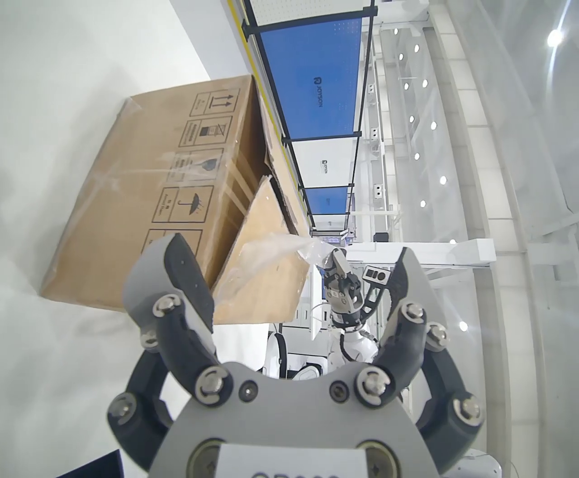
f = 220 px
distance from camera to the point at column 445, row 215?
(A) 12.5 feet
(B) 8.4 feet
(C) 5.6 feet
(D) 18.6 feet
(D) 18.6 feet

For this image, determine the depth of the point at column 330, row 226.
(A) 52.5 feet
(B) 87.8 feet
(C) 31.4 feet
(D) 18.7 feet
(D) 18.7 feet

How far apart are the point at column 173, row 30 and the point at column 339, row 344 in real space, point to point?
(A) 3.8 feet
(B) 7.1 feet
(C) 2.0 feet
(C) 2.0 feet

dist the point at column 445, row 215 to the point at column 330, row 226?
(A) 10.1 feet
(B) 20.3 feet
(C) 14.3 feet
(A) 10.1 feet

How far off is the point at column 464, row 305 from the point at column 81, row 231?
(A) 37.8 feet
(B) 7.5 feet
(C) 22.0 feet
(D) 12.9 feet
(C) 22.0 feet

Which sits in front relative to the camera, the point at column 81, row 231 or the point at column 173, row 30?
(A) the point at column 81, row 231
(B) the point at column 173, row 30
(A) the point at column 81, row 231

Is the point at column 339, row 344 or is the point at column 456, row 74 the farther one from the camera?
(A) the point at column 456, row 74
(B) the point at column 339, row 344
(A) the point at column 456, row 74

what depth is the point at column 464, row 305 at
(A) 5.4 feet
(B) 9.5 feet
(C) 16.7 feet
(C) 16.7 feet

